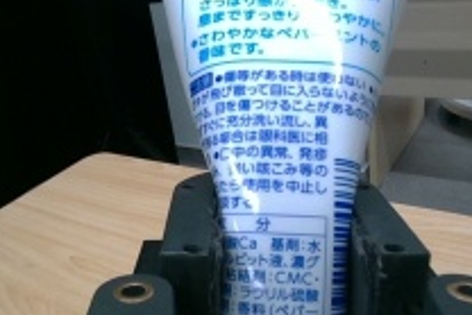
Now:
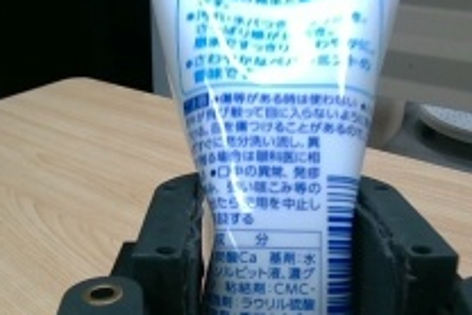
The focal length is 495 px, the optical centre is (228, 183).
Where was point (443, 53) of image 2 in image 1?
[457, 45]
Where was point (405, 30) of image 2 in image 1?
[416, 27]
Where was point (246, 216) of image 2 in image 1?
moved
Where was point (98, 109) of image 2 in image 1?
[122, 191]
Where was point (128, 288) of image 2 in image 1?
on the gripper
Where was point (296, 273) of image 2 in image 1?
moved
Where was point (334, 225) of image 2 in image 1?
moved
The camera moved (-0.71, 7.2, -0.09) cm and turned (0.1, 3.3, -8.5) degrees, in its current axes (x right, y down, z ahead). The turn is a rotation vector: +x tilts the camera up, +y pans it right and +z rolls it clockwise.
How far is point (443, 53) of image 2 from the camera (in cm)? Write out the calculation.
Match in image 1: (457, 45)
Lens distortion: small
Corrected for the turn = (457, 45) rotated by (-0.1, -3.3, 8.5) degrees = (440, 82)
Shift in y = 82 - 53 = 29 px
Pixels from centre = 82 - 183 = -101 px
Depth = (focal length * move down - pixels from centre * move ahead) / shift = (495 * 7.2 - (-101) * (-0.09)) / 29 = (3564 - 9.09) / 29 = 3554.91 / 29 = 122.6 cm
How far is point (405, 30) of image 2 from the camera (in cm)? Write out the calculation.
Match in image 1: (416, 27)
Lens distortion: small
Corrected for the turn = (416, 27) rotated by (-0.1, -3.3, 8.5) degrees = (404, 58)
Shift in y = 58 - 30 = 28 px
Pixels from centre = 58 - 183 = -125 px
Depth = (focal length * move down - pixels from centre * move ahead) / shift = (495 * 7.2 - (-125) * (-0.09)) / 28 = (3564 - 11.25) / 28 = 3552.75 / 28 = 126.9 cm
